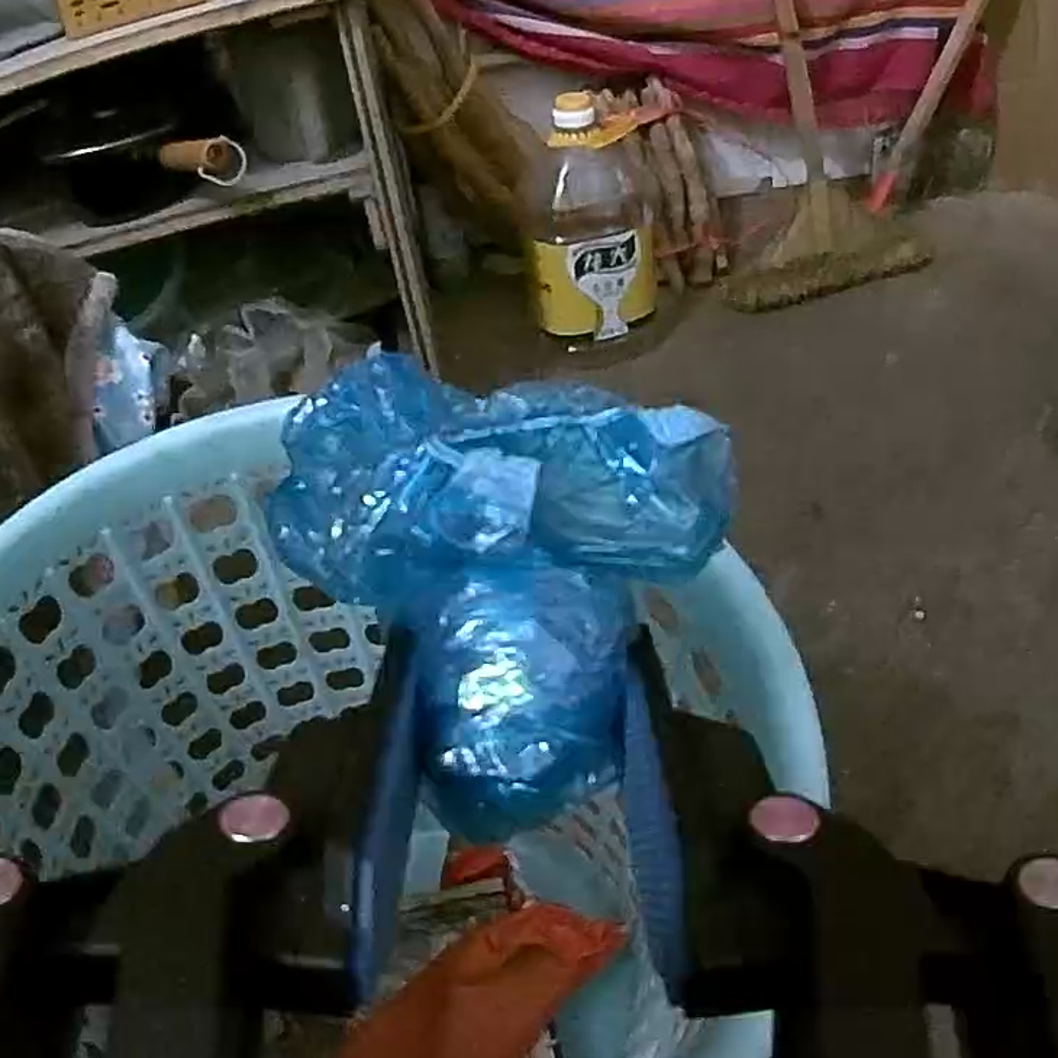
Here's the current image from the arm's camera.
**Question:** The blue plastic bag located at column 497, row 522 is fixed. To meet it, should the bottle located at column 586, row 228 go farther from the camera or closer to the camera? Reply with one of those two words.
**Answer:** Closer

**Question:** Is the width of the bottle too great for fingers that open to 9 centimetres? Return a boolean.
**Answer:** True

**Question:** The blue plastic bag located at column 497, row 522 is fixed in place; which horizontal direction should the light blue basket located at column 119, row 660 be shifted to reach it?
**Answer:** Right

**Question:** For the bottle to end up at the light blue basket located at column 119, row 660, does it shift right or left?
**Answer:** Left

